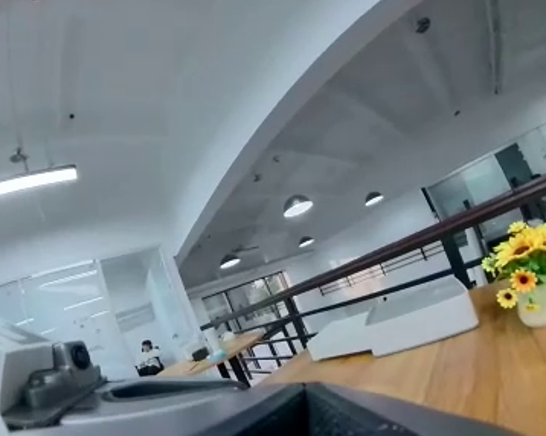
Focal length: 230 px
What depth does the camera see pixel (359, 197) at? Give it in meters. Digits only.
6.70
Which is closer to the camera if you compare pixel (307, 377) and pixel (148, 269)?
pixel (307, 377)
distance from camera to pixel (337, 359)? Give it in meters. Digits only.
0.55
